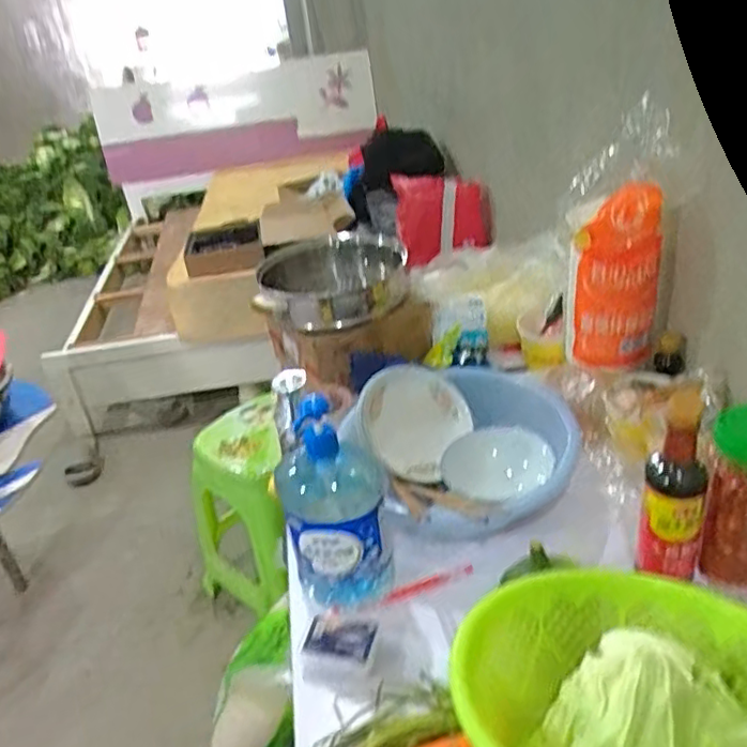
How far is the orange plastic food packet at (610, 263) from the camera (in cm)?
92.4
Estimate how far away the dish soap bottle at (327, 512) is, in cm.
77.1
